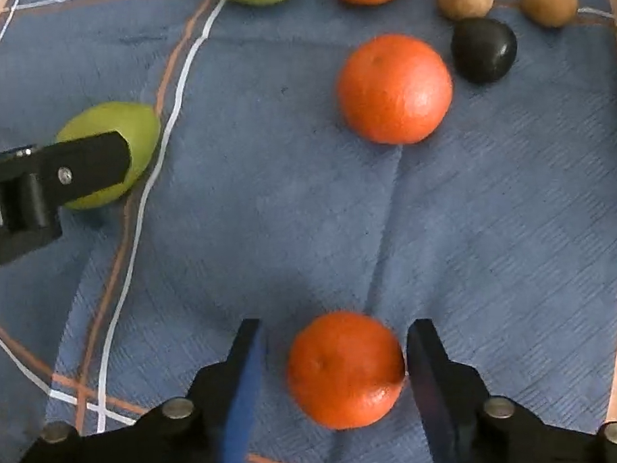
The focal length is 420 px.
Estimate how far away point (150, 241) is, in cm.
14.6
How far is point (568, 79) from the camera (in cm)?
13.9
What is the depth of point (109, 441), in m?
0.066
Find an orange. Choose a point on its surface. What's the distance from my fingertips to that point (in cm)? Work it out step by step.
Where the fingertips would meet: at (337, 338), depth ~ 12.9 cm
Orange: at (343, 371), depth ~ 10.5 cm
Forward = object depth - fingertip depth = 10.5 - 12.9 = -2.4 cm
Right of the fingertips ~ 0.2 cm
Down from the fingertips ~ 0.2 cm
Distance = sqrt(forward**2 + right**2 + down**2) = sqrt((-2.4)**2 + 0.2**2 + 0.2**2) = 2.4 cm
